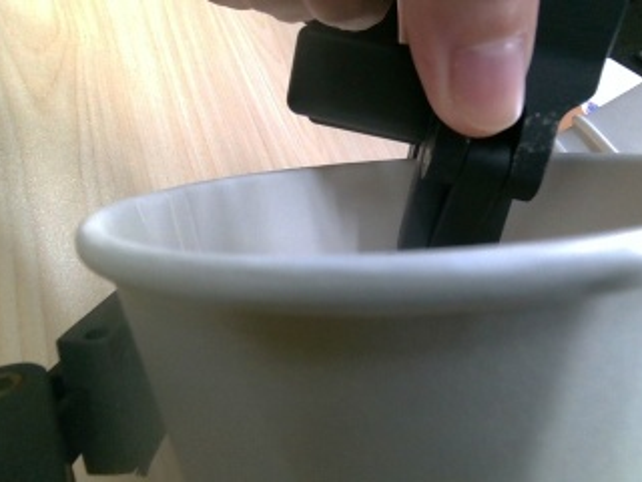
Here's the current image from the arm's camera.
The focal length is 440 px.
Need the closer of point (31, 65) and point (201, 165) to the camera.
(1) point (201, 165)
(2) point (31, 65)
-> (2)
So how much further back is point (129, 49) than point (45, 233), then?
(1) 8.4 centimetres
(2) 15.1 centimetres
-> (1)
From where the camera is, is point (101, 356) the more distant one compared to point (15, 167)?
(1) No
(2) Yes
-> (1)
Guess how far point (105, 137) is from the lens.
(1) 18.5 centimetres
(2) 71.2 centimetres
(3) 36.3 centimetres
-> (1)
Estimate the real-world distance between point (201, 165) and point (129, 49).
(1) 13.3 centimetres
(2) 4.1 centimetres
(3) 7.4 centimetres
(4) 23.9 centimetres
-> (3)
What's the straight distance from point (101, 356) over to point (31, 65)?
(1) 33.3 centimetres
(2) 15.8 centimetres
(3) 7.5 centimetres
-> (2)
